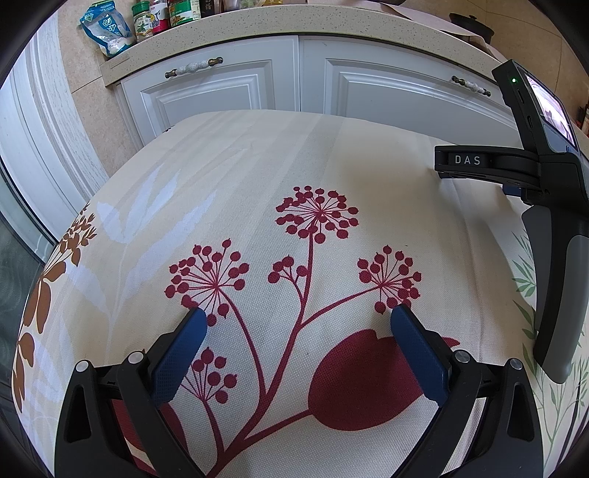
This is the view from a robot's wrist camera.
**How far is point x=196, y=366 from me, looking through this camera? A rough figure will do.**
Its depth is about 0.10 metres.

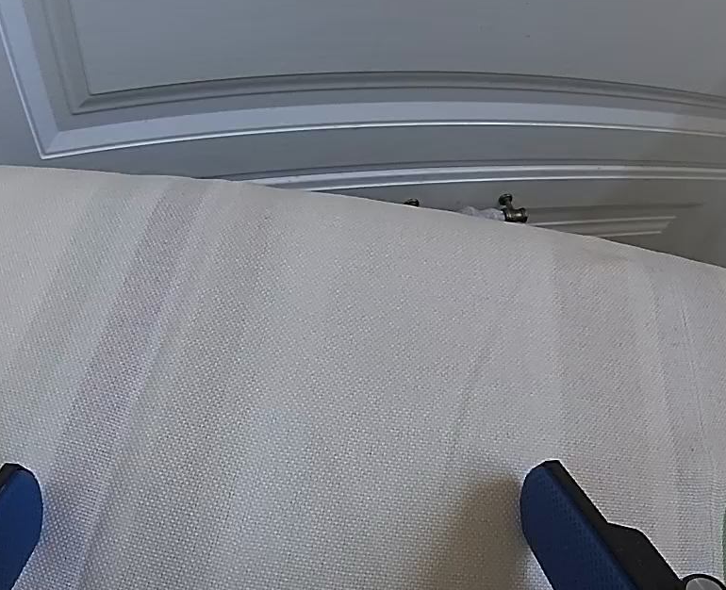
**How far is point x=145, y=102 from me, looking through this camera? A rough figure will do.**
Its depth is about 0.36 metres.

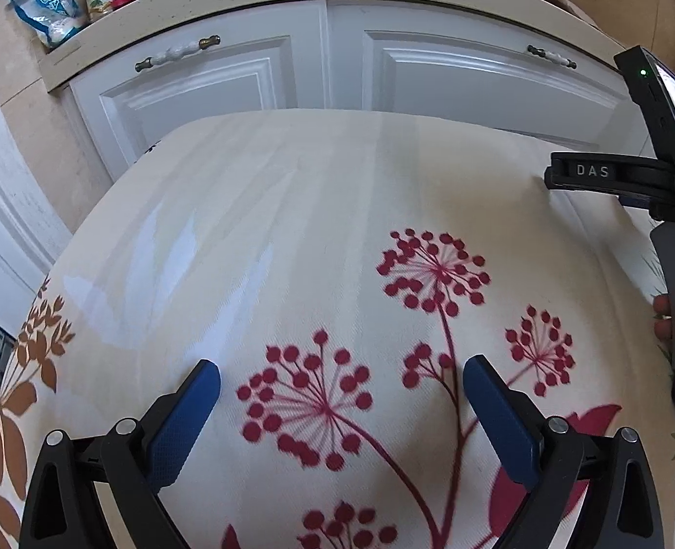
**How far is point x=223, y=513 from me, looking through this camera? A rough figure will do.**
Its depth is about 0.08 metres.

